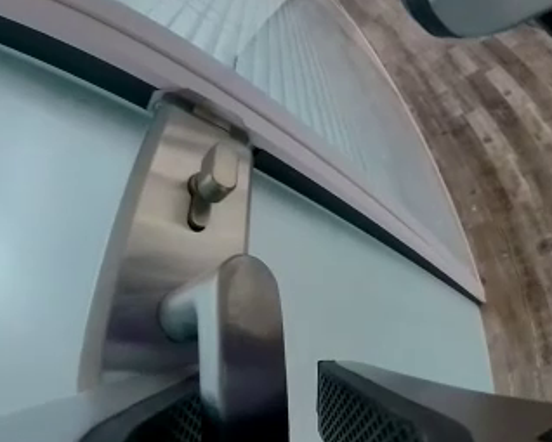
Q: The steel lock plate seen at 146,247 from the spot at 179,247, distance? Reply in plain English.
A: The spot at 179,247 lies at a distance from the steel lock plate seen at 146,247 of about 0.6in.
Q: What's the 3D distance the spot at 488,309 to the spot at 301,250? Reply in plain English.
A: The spot at 488,309 and the spot at 301,250 sit about 35.2in from each other.
Q: What is the Euclidean distance between the spot at 322,155 and the spot at 419,122? Reply in plain English.
A: The Euclidean distance from the spot at 322,155 to the spot at 419,122 measures 49.1in.
Q: Roughly how far is the spot at 127,323 from the spot at 420,78 in the actual scene? Reply in plain English.
A: The Euclidean distance from the spot at 127,323 to the spot at 420,78 measures 66.2in.
Q: Please report the distance between the lens and the steel lock plate seen at 146,247. Reply in plain English.
A: Along the camera's viewing axis, the steel lock plate seen at 146,247 is 4.6in out.
